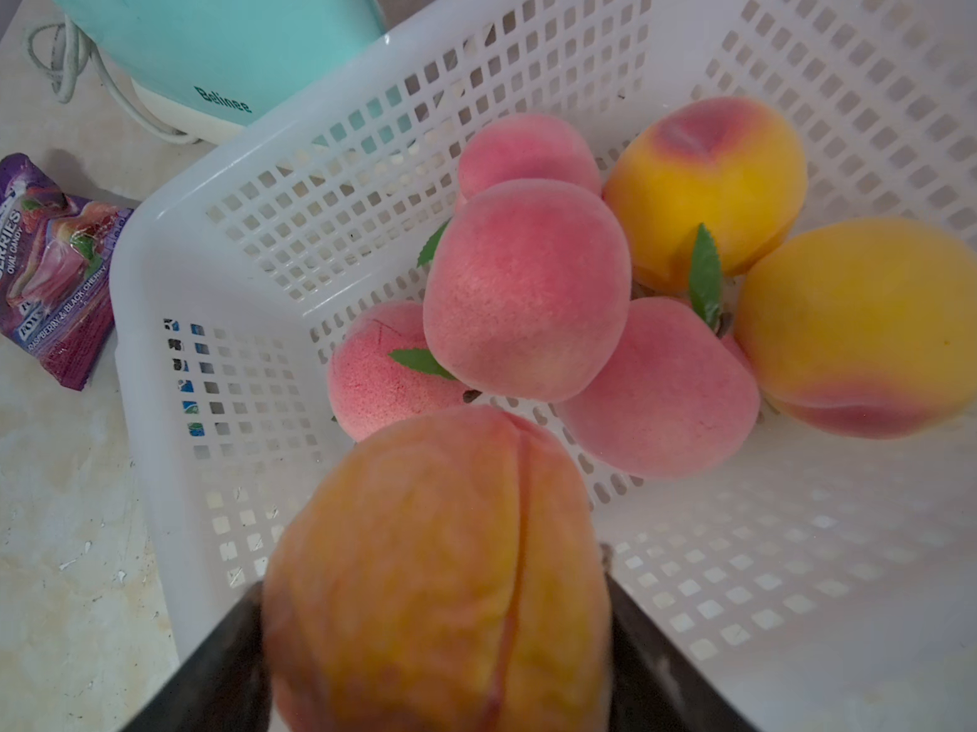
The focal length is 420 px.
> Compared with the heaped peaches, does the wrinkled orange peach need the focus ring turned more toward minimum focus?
yes
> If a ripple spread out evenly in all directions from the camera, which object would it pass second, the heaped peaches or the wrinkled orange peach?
the heaped peaches
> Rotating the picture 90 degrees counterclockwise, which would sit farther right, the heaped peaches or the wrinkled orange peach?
the wrinkled orange peach
